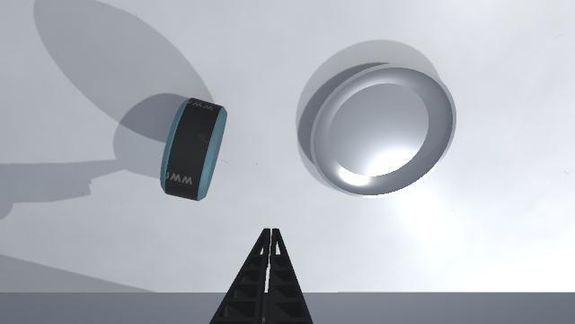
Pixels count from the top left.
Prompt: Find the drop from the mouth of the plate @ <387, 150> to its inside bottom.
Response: 1.3 centimetres

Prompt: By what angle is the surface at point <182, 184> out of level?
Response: 13°

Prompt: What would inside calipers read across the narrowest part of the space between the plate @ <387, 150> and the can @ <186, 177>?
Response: 8.0 centimetres

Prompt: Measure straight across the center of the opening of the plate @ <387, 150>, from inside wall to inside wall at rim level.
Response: 13.8 centimetres

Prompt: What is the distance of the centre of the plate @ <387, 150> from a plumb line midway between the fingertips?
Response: 11.0 centimetres

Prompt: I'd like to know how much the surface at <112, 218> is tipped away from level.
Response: 0°

